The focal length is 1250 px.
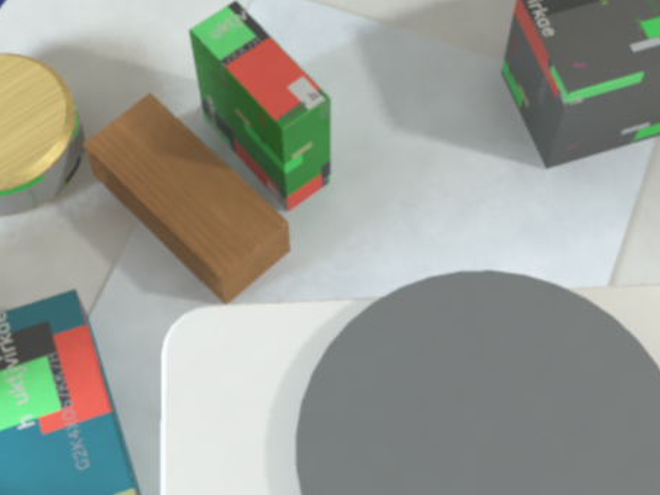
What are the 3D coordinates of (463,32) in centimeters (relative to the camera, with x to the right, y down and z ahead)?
(7.6, -12.1, 71.2)

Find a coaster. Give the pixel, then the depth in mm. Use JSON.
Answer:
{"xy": [491, 453], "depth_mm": 309}

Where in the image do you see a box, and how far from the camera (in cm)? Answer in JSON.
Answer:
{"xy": [263, 104], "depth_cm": 59.1}

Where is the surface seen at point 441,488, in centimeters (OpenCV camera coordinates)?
(2.7, 5.9, 30.5)

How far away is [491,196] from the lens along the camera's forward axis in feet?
2.170

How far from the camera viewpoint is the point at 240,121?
63.2cm

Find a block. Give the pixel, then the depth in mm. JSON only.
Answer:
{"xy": [189, 197], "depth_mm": 625}

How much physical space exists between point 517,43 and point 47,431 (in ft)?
1.011

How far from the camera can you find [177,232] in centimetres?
61.6

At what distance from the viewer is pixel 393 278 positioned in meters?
0.640

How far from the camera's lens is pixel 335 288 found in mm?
638

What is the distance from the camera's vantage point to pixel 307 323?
0.329m

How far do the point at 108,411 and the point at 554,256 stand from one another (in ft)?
0.786

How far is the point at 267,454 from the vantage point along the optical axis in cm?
31.3

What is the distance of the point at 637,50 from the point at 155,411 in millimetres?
294

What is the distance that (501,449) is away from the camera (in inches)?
12.19

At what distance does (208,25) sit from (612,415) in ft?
1.177
